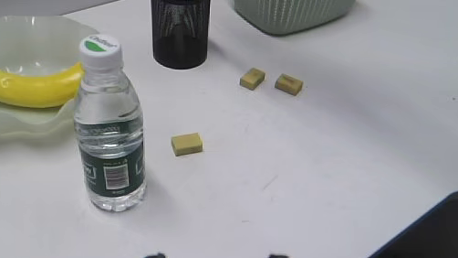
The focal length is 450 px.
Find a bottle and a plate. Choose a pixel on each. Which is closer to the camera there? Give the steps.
Bottle: at (109, 133), depth: about 36.9 cm
Plate: at (0, 117), depth: about 46.1 cm
Comparison: 36.9 < 46.1
Answer: bottle
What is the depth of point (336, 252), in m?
0.42
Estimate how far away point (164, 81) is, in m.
0.60
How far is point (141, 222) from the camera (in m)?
0.43
